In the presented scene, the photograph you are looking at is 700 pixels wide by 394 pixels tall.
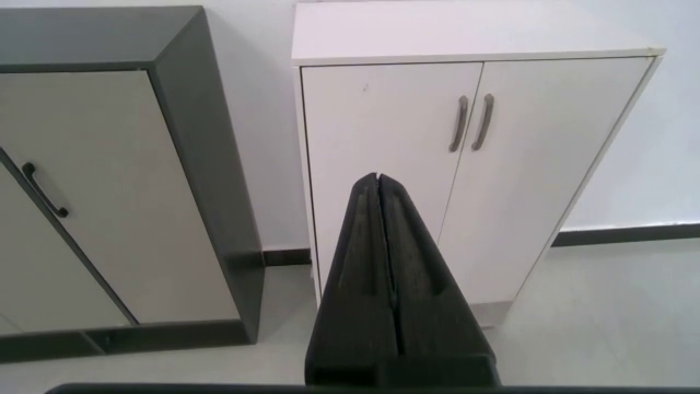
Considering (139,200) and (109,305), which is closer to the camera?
(139,200)

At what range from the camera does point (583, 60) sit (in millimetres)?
497

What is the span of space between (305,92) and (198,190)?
25.7 centimetres

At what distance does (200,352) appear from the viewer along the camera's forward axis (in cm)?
98.9

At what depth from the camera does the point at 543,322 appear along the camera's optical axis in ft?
3.443

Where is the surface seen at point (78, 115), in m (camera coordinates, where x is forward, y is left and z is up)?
(0.497, 0.366, 0.114)

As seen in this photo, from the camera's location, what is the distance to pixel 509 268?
83.3cm

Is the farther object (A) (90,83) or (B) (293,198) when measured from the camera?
(B) (293,198)

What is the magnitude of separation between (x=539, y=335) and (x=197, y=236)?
3.112ft

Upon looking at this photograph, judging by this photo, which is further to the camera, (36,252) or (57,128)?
(36,252)

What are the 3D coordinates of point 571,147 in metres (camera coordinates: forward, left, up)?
(0.596, -0.369, 0.085)

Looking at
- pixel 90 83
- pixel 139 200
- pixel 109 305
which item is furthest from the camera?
pixel 109 305

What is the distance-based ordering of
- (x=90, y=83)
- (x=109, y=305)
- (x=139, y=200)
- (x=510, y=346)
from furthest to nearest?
(x=510, y=346)
(x=109, y=305)
(x=139, y=200)
(x=90, y=83)

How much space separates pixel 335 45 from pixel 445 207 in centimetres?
34.9

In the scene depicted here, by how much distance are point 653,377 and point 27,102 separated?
144.7 cm

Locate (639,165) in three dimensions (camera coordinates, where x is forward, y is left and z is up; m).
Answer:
(1.069, -0.863, 0.098)

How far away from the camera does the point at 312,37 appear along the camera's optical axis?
523 mm

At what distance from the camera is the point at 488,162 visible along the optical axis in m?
0.607

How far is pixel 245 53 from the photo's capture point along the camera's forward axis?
73.6 centimetres

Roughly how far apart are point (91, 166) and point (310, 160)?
1.089 feet

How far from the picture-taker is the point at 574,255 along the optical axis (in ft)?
3.922

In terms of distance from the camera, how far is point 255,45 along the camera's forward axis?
0.727 meters

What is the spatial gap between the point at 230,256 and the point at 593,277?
1100 millimetres
